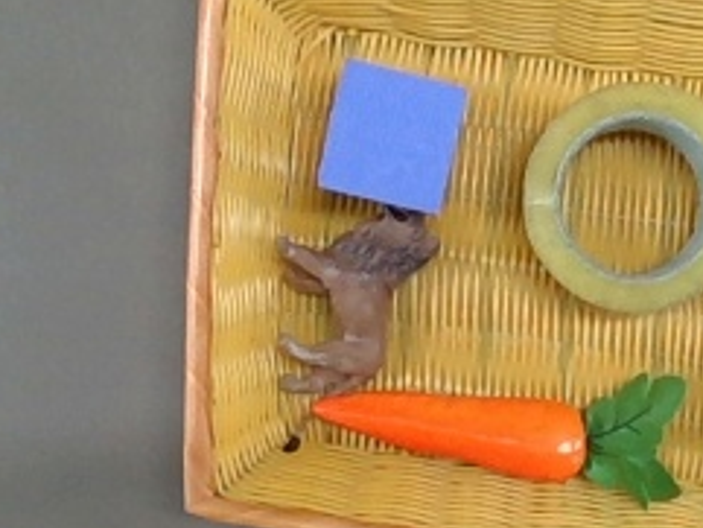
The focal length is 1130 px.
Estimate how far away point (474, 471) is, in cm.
59.7
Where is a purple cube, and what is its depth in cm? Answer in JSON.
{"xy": [389, 150], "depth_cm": 52.7}
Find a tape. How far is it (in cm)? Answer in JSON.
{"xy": [657, 109], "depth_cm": 54.7}
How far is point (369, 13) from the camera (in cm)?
55.9
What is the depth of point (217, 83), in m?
0.524
